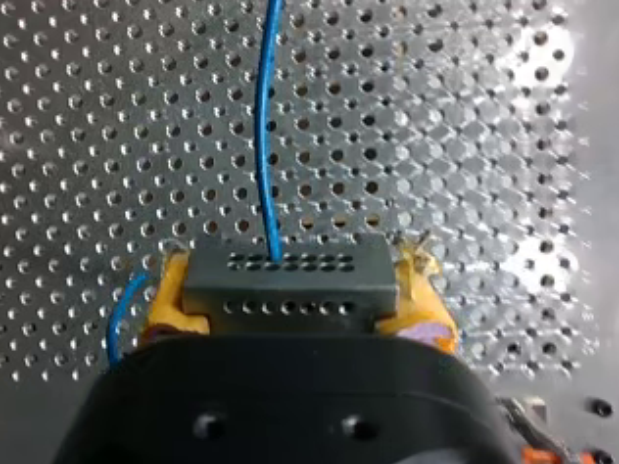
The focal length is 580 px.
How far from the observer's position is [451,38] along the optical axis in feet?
1.150

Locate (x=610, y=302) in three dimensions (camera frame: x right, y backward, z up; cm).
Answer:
(17.7, -35.3, -4.2)

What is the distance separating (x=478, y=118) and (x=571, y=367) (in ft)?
0.517

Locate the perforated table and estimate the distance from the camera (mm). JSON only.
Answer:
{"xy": [480, 145], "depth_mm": 353}

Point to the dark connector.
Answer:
(292,280)

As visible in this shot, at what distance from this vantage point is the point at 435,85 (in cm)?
35.4

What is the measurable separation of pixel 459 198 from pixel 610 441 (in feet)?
0.558

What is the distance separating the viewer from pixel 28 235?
0.367 metres

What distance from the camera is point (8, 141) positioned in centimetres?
36.5

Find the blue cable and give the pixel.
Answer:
[263, 124]

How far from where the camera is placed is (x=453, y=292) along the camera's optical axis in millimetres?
357

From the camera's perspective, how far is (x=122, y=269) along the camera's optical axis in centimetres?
36.5

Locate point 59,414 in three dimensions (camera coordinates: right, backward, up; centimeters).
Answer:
(-16.0, -37.1, -11.7)

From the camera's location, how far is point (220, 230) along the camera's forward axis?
0.361 meters

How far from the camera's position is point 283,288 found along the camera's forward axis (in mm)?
115

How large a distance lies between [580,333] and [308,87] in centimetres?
21.9

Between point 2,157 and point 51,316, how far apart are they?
0.345 feet
